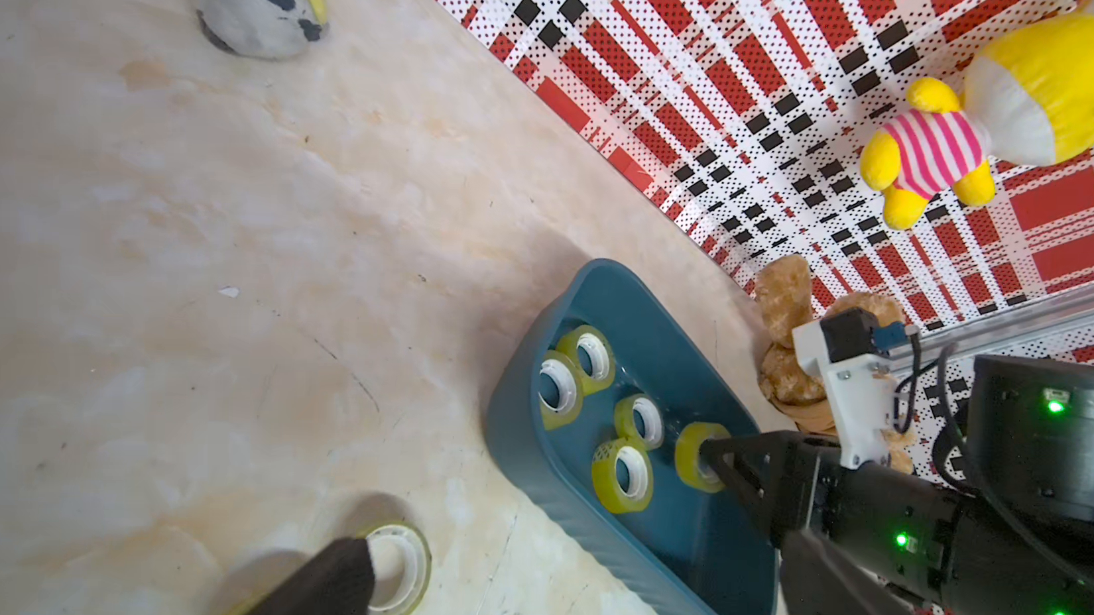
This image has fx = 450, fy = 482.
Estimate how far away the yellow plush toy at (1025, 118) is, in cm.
36.9
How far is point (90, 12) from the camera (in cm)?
21.1
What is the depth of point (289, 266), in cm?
23.2
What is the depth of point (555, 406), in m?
0.32
